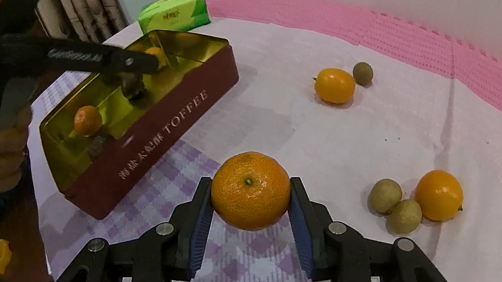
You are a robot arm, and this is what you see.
The arm nudges the green tissue pack directly toward the orange seen at <335, 86>. In which image direction does the green tissue pack move, right or left?
Answer: Right.
Which edge of the image, right or left, should be trimmed inward to remove the green tissue pack while keeping the small brown fruit seen at <363, 73>?
Answer: Left.
If you convert top-origin pixel y to y-up coordinates using y' = height - y, which has the smaller y', the mandarin seen at <250, 190> or the green tissue pack?
Answer: The mandarin.
A robot must reject the incorrect claim about distance to the camera. Which does it reject: the mandarin seen at <250, 190> is nearer or the green tissue pack is nearer?
Answer: The green tissue pack is nearer.
If the small brown fruit seen at <363, 73> were shoved sideways into the mandarin seen at <250, 190>, which side of the small brown fruit seen at <363, 73> would take the hit, left or right, as the camera sees it?
Answer: Left.
Is the claim 'the green tissue pack is nearer the camera than the small brown fruit seen at <363, 73>' true?
Answer: No.
